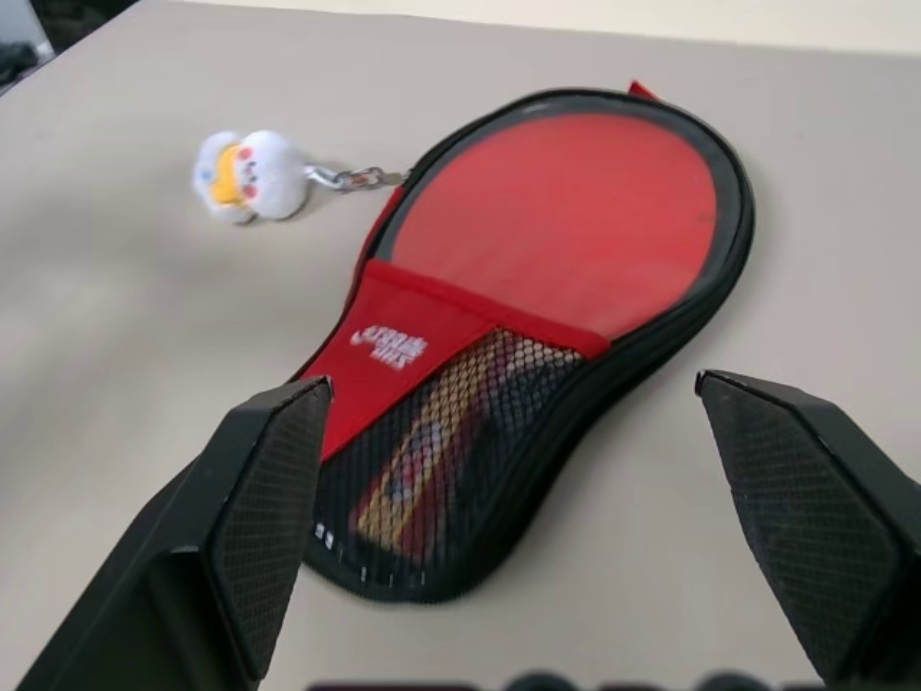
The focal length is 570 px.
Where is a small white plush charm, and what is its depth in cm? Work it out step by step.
Position in the image: (251, 176)
Opposite edges: (193, 177), (305, 177)
Apparent size = 305 - 193 = 112 px
Actual size ≈ 6.6 cm
Distance from the camera = focal length · actual size / apparent size = 570 · 6.6 / 112 = 33.6 cm
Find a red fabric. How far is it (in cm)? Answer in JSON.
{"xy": [407, 323], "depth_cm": 24.7}
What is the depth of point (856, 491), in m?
0.064
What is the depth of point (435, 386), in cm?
22.5
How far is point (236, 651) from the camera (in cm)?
6.5
